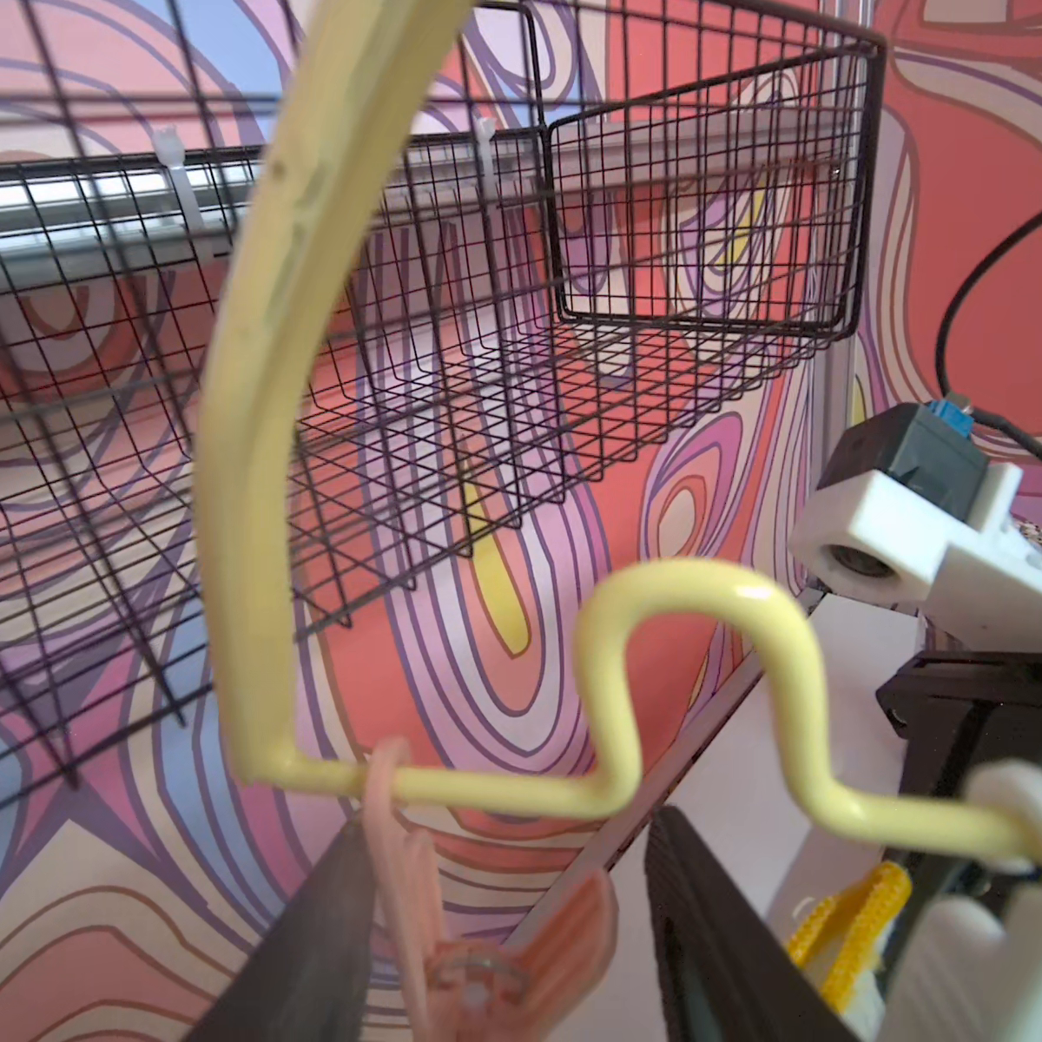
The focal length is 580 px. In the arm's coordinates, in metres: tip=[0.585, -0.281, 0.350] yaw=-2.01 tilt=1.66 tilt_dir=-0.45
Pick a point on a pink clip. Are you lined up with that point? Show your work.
Pink clip: at (565, 921)
Going straight down, the gripper lands at: (515, 841)
Error right in the image ≈ 0.005 m
Error up in the image ≈ -0.002 m
Image right, in the arm's axes = (cos(yaw), sin(yaw)) = (cos(-2.01), sin(-2.01)) = (-0.425, -0.905)
Image up, in the arm's axes = (-sin(yaw), cos(yaw)) = (0.905, -0.425)
Move = error right × image right + error up × image up = 0.005 × (-0.425, -0.905) + (-0.002) × (0.905, -0.425) = (-0.004, -0.004) m
Target = tip + move = (0.585, -0.281) + (-0.004, -0.004) = (0.581, -0.285) m
Length of the move = √((-0.004)² + (-0.004)²) = 0.006 m
Lined up (within 0.02 m)? 0.006 < 0.02, so yes
